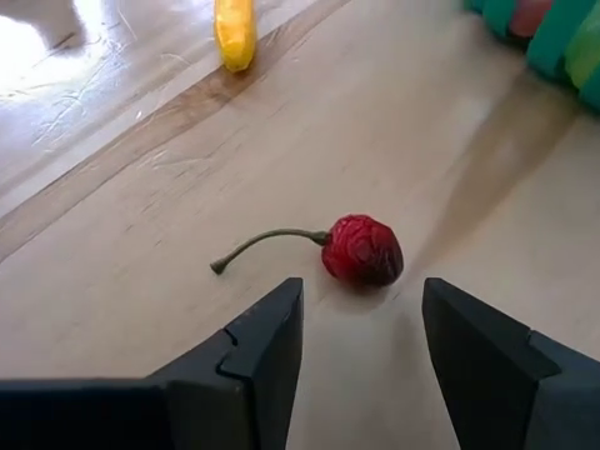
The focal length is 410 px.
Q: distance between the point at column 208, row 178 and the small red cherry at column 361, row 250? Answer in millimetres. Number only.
59

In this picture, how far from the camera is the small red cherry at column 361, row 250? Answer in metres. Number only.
0.111

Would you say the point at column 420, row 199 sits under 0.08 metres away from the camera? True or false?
False

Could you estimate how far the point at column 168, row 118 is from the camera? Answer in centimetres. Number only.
14.9

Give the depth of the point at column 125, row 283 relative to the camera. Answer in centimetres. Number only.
11.9

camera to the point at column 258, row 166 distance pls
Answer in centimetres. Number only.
14.1

